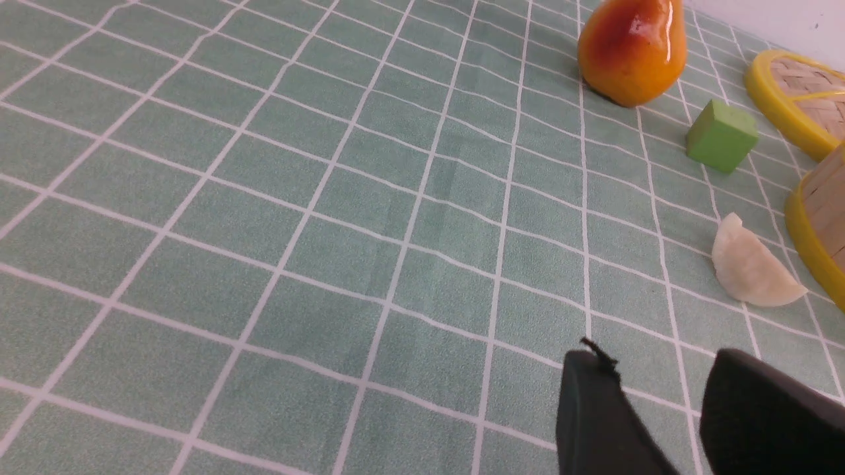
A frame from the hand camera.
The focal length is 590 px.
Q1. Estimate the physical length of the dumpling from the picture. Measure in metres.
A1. close to 0.054 metres

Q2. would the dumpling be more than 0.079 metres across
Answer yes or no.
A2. no

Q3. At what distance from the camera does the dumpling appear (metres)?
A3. Maybe 0.339 metres.

